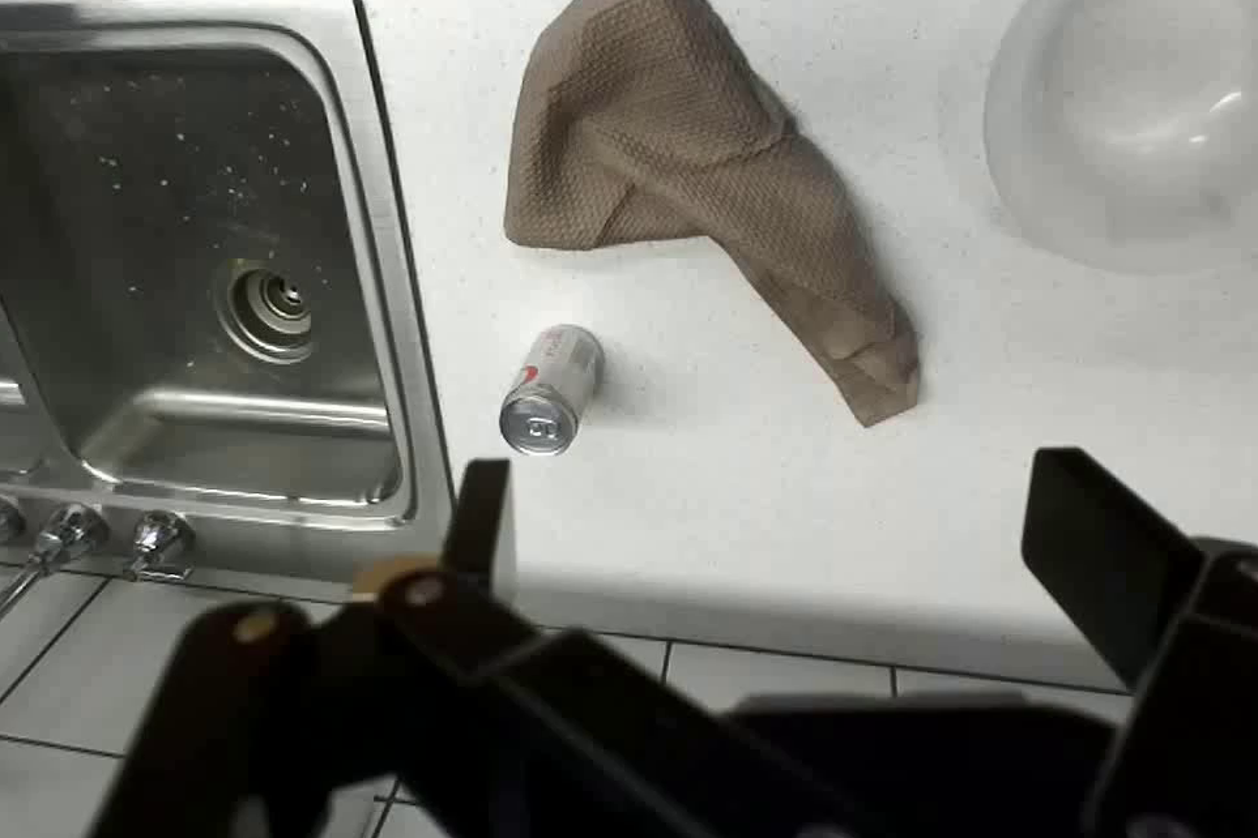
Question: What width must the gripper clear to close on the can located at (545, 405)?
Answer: 5.5 cm

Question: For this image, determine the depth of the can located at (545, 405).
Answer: 67.6 cm

